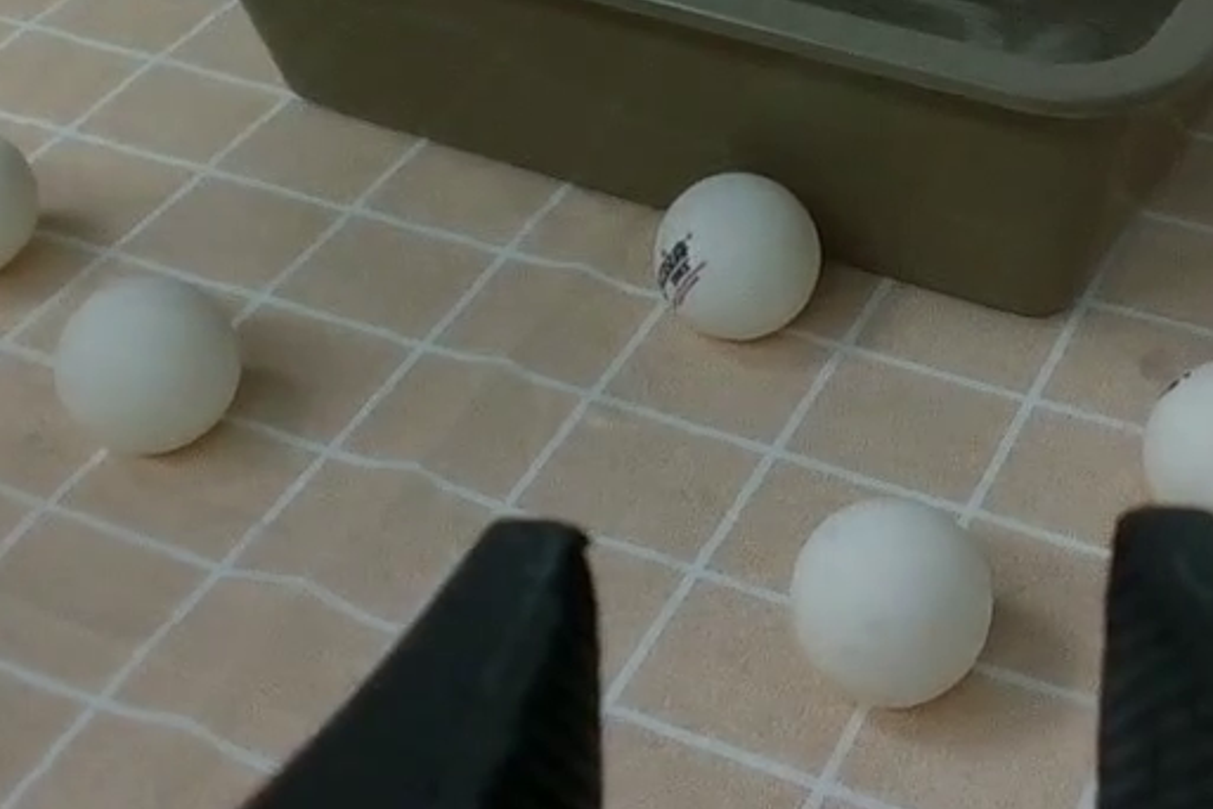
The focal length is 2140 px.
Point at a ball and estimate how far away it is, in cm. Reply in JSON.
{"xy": [890, 575], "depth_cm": 41.4}
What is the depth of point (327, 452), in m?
0.50
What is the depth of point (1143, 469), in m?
0.49
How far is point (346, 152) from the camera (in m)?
0.60
